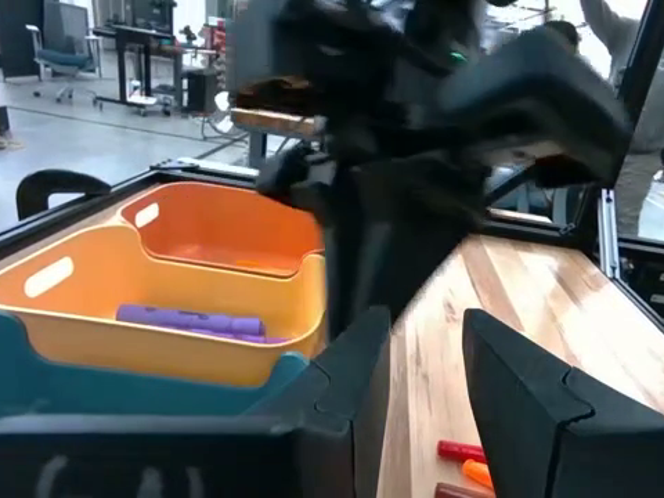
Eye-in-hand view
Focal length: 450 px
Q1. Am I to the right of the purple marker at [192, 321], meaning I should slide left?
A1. yes

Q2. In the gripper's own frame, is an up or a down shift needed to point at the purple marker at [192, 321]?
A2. down

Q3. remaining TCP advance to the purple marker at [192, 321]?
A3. approx. 8.6 inches

